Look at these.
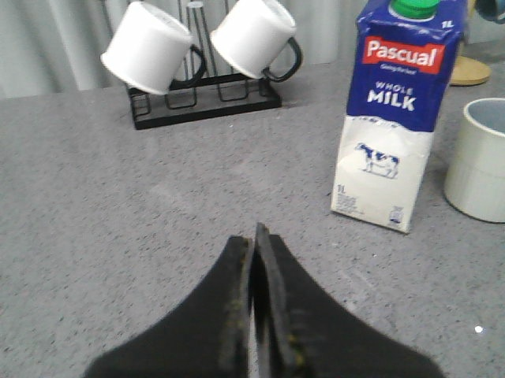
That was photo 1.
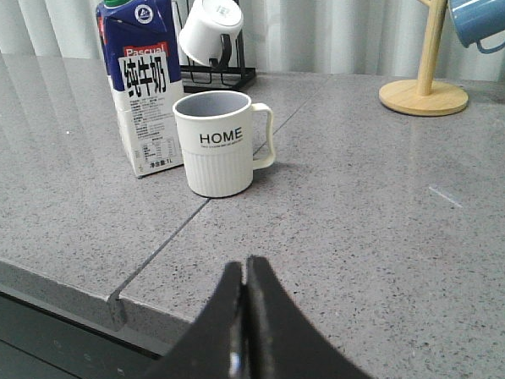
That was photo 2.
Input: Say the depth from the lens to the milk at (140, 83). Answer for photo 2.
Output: ~44.7 cm
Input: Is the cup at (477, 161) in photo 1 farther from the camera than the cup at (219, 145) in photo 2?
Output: No
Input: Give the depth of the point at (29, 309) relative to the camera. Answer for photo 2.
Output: ~40.7 cm
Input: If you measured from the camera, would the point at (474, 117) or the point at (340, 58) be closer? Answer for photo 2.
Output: The point at (474, 117)
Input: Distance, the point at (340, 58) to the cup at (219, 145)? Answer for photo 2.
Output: ~48.5 cm
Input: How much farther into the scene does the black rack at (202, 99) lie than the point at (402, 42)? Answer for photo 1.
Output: ~35.4 cm
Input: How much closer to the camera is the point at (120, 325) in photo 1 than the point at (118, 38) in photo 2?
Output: 11.3 cm
